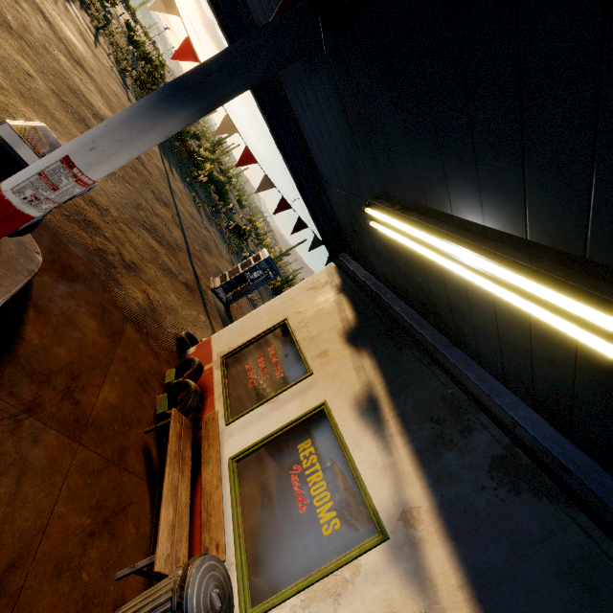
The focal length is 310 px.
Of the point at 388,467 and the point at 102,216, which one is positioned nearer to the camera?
the point at 388,467

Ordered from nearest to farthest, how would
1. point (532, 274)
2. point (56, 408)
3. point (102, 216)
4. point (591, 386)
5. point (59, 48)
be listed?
point (532, 274)
point (591, 386)
point (56, 408)
point (102, 216)
point (59, 48)

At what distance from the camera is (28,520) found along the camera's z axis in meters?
2.62

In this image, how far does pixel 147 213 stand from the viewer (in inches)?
397

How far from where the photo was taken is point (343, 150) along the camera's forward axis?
3.64 meters

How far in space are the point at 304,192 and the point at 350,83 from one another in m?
3.18

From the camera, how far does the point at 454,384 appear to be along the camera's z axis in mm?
3613

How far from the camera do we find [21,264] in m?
3.82

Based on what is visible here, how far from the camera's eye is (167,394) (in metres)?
5.14

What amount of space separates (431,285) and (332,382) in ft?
6.41

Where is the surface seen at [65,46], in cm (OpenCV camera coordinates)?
(-893, -964, 1137)

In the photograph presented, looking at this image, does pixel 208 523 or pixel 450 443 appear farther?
pixel 208 523

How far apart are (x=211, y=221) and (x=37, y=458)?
21.5m

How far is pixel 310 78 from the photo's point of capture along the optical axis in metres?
3.35

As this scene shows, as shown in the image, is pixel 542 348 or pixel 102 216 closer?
pixel 542 348

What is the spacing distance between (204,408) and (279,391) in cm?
149

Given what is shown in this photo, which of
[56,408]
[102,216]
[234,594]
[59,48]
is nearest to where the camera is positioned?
[234,594]

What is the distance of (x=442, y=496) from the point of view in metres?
2.87

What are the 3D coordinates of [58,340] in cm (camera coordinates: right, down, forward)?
(-321, 44, 397)

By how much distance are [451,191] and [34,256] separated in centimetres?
506

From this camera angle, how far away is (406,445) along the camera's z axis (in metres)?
3.34

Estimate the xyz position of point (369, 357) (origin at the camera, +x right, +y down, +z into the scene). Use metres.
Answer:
(0.92, 0.75, 4.48)

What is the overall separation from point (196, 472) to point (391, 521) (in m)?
2.77
